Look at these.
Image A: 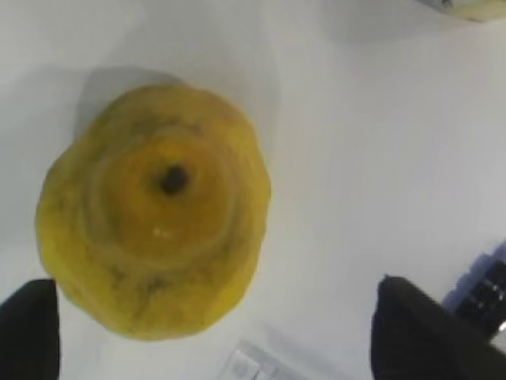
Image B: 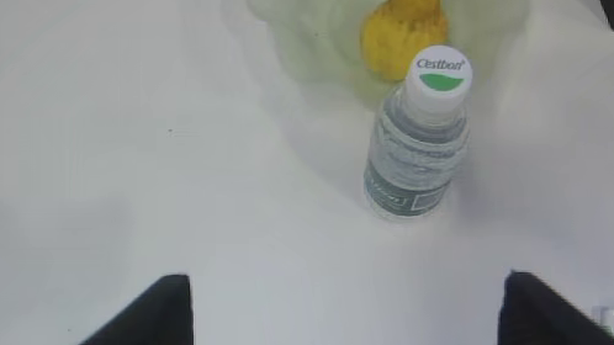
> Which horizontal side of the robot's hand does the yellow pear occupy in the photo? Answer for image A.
left
